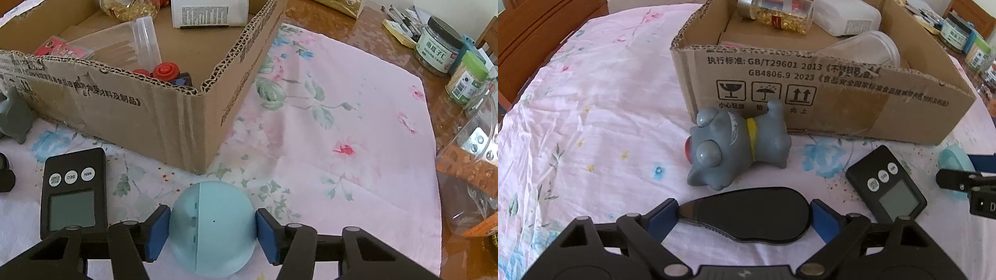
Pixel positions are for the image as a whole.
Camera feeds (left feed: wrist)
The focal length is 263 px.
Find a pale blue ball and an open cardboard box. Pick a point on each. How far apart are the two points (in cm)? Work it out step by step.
Pale blue ball: at (219, 227), depth ~ 12.3 cm
Open cardboard box: at (137, 107), depth ~ 13.7 cm
Offset across the image ~ 7.5 cm
Depth offset = 13.7 - 12.3 = 1.4 cm
Distance = sqrt(offset across the image**2 + depth offset**2) = sqrt(7.5**2 + 1.4**2) = 7.6 cm
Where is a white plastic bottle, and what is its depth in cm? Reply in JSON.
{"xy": [209, 2], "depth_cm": 24.2}
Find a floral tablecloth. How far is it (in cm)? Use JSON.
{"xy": [345, 107], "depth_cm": 22.5}
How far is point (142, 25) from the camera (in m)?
0.17
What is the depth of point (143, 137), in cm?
15.9
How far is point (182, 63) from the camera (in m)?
0.23
